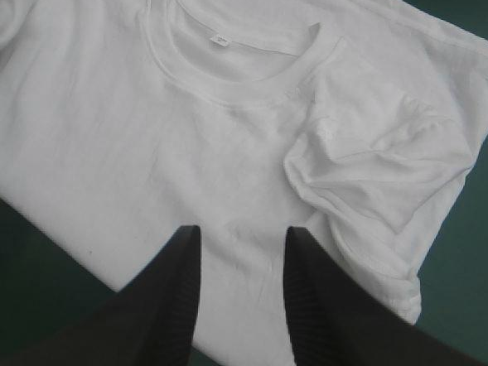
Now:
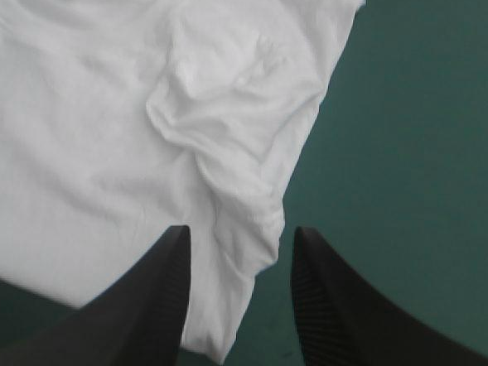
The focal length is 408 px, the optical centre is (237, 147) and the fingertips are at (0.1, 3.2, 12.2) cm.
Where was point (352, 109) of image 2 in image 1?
out of view
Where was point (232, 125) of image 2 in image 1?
[372, 193]
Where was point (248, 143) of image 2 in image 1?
[387, 214]
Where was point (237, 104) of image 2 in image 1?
[379, 172]
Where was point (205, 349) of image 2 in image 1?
out of view
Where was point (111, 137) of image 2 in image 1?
[248, 187]
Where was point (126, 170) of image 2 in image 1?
[259, 223]
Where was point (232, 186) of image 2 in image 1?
[367, 260]
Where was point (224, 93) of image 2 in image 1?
[366, 159]
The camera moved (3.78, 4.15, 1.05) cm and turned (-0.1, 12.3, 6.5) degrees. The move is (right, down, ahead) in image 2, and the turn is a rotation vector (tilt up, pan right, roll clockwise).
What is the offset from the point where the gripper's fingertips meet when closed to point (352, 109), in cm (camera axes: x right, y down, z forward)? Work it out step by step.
Match in image 1: out of view, so can't triangulate
Depth ≈ 33.6 cm
Right of the camera = (x − centre x) × depth / focal length = (352 − 237) × 33.6 / 408 = 9.5 cm
Down from the camera = (y − centre y) × depth / focal length = (109 − 147) × 33.6 / 408 = -3.1 cm
From the fingertips = (right, down, depth) − fingertips = (9.5, -3.1, 33.6) − (0.1, 3.2, 12.2) = (9.4, -6.3, 21.4) cm
Between the fingers? no
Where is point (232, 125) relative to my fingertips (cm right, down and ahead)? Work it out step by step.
Match in image 1: (372, 193)
Lens distortion: small
With the camera's turn undone = (372, 193) rotated by (0.1, -12.3, -6.5) degrees = (284, 180)
Shift in y = 180 − 125 = 55 px
Pixels from centre = 180 − 147 = 33 px
Depth = (focal length × move down − pixels from centre × move ahead) / shift = (408 × 4.15 − 33 × 1.05) / 55 = (1693.2 − 34.65) / 55 = 1658.55 / 55 = 30.2 cm
Right of the camera = (x − centre x) × depth / focal length = (232 − 237) × 30.2 / 408 = -0.4 cm
Down from the camera = (y − centre y) × depth / focal length = (125 − 147) × 30.2 / 408 = -1.6 cm
From the fingertips = (right, down, depth) − fingertips = (-0.4, -1.6, 30.2) − (0.1, 3.2, 12.2) = (-0.5, -4.8, 18.0) cm
Between the fingers? no
